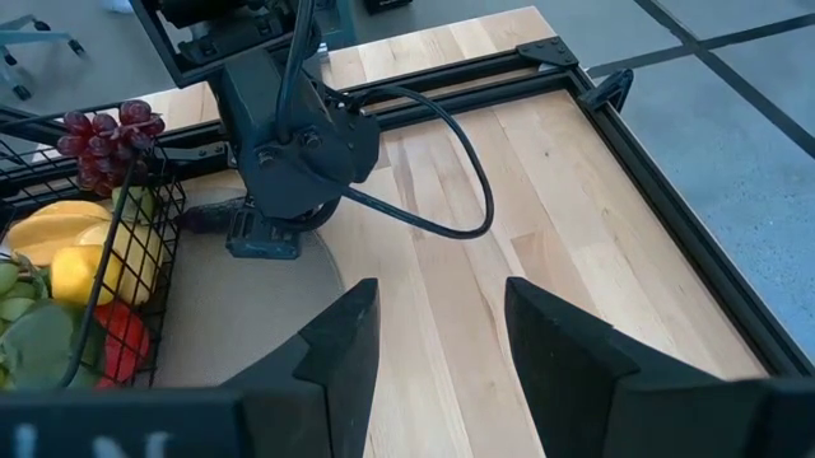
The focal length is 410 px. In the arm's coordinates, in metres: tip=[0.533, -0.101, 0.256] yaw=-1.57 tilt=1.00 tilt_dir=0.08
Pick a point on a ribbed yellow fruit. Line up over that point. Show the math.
Ribbed yellow fruit: at (143, 260)
Where the gripper would land: (459, 450)
Gap right in the picture ≈ -0.275 m
Gap up in the picture ≈ 0.146 m
Picture right, in the arm's axes = (cos(yaw), sin(yaw)) = (cos(-1.57), sin(-1.57)) = (0.001, -1.000)
Picture up, in the arm's axes = (-sin(yaw), cos(yaw)) = (1.000, 0.001)
Move = gap right × picture right + gap up × picture up = -0.275 × (0.001, -1.000) + 0.146 × (1.000, 0.001) = (0.146, 0.275) m
Target = tip + move = (0.533, -0.101) + (0.146, 0.275) = (0.679, 0.174) m
Length of the move = √(0.146² + 0.275²) = 0.311 m
Lined up before the move (within 0.02 m)? 0.311 ≥ 0.02, so no
